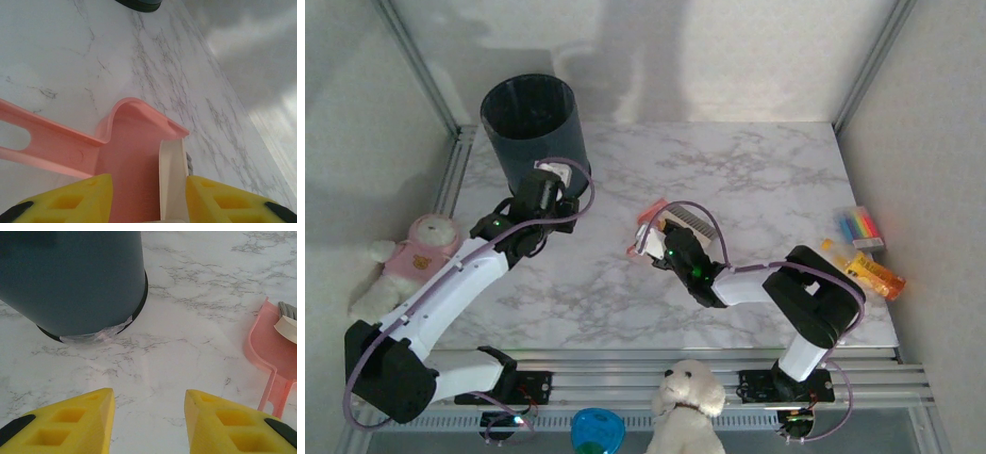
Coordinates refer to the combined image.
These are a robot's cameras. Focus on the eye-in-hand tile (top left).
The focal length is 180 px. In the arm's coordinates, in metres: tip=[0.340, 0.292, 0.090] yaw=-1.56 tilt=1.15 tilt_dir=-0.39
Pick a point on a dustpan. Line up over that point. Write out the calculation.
Dustpan: at (130, 139)
Going straight down, the gripper lands at: (87, 198)
Error right in the image ≈ 0.034 m
Error up in the image ≈ 0.059 m
Image right, in the arm's axes = (cos(yaw), sin(yaw)) = (cos(-1.56), sin(-1.56)) = (0.011, -1.000)
Image up, in the arm's axes = (-sin(yaw), cos(yaw)) = (1.000, 0.011)
Move = error right × image right + error up × image up = 0.034 × (0.011, -1.000) + 0.059 × (1.000, 0.011) = (0.059, -0.033) m
Target = tip + move = (0.340, 0.292) + (0.059, -0.033) = (0.399, 0.259) m
Distance to move = √(0.059² + (-0.033)²) = 0.068 m
Lined up before moving (within 0.02 m)? 0.068 ≥ 0.02, so no
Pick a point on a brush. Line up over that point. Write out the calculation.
Brush: at (174, 172)
Going straight down, the gripper lands at: (87, 198)
Error right in the image ≈ 0.055 m
Error up in the image ≈ 0.020 m
Image right, in the arm's axes = (cos(yaw), sin(yaw)) = (cos(-1.56), sin(-1.56)) = (0.011, -1.000)
Image up, in the arm's axes = (-sin(yaw), cos(yaw)) = (1.000, 0.011)
Move = error right × image right + error up × image up = 0.055 × (0.011, -1.000) + 0.020 × (1.000, 0.011) = (0.021, -0.055) m
Target = tip + move = (0.340, 0.292) + (0.021, -0.055) = (0.361, 0.237) m
Distance to move = √(0.021² + (-0.055)²) = 0.059 m
Lined up before moving (within 0.02 m)? 0.059 ≥ 0.02, so no
